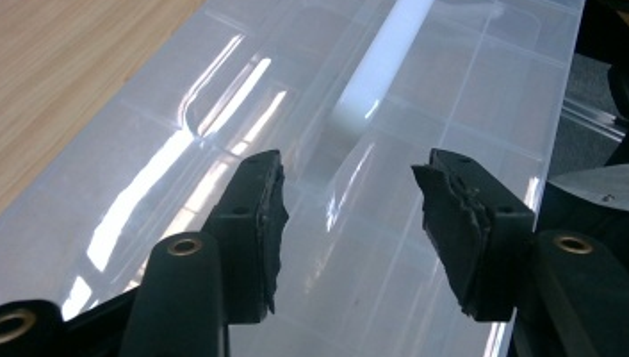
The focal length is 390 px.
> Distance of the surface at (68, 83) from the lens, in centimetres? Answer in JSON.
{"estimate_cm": 38.1}
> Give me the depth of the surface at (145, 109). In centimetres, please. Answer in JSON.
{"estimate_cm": 36.8}
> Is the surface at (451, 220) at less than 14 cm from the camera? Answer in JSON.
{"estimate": true}
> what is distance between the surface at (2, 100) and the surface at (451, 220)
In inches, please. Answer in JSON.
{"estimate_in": 17.0}
